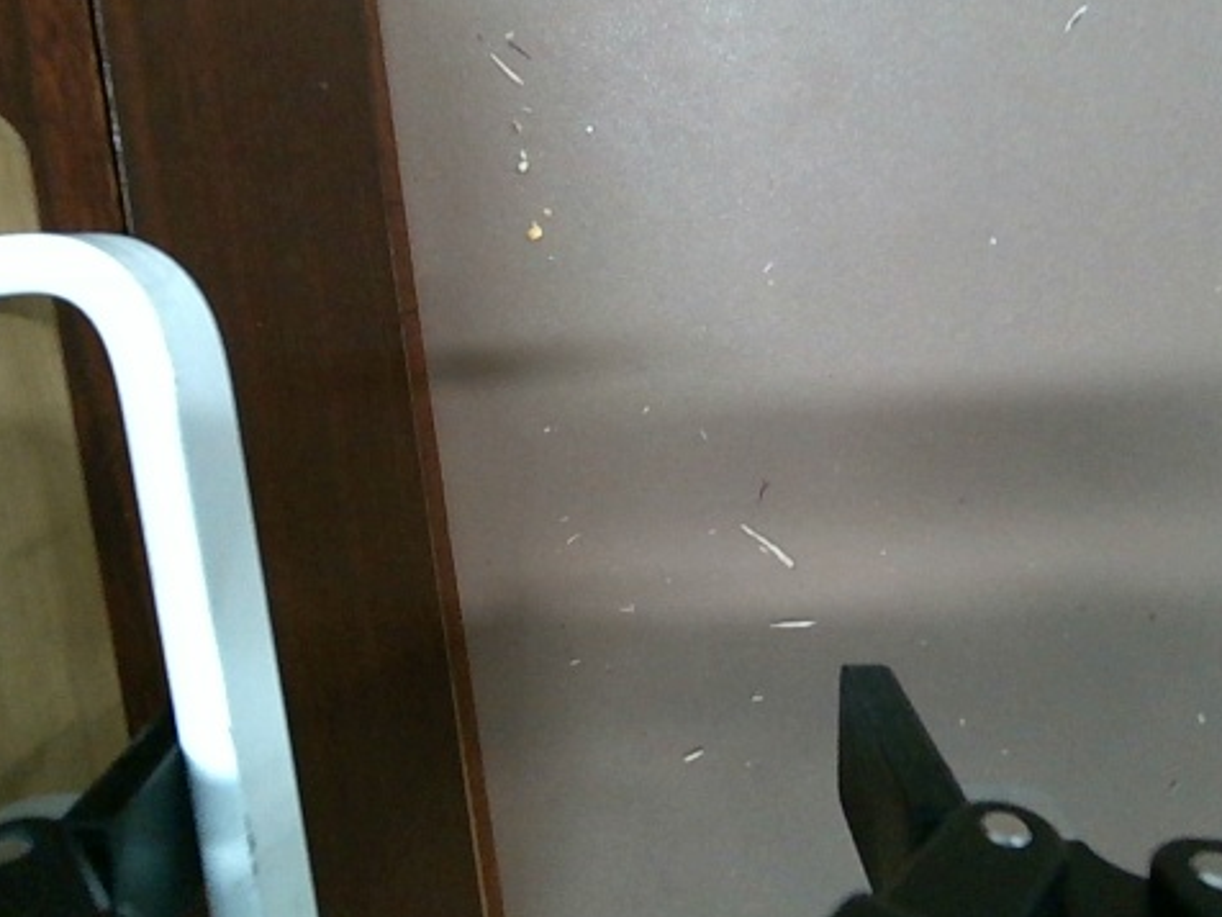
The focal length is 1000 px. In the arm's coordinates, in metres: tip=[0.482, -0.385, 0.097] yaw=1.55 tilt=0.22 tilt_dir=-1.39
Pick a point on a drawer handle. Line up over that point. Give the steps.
Drawer handle: at (173, 543)
Going straight down, the gripper lands at: (659, 501)
Gap right in the picture: about -0.032 m
Gap up in the picture: about 0.042 m, after correcting for the viewing angle (in raw pixels, the point is below the landing spot)
Picture right, in the arm's axes = (cos(yaw), sin(yaw)) = (cos(1.55), sin(1.55)) = (0.021, 1.000)
Picture up, in the arm's axes = (-sin(yaw), cos(yaw)) = (-1.000, 0.021)
Move = gap right * picture right + gap up * picture up = -0.032 * (0.021, 1.000) + 0.042 * (-1.000, 0.021) = (-0.043, -0.031) m
Goal = tip + move = (0.482, -0.385) + (-0.043, -0.031) = (0.439, -0.416) m
Distance to move = sqrt((-0.043)^2 + (-0.031)^2) = 0.053 m
Lined up already (within 0.02 m)? 0.053 >= 0.02, so no
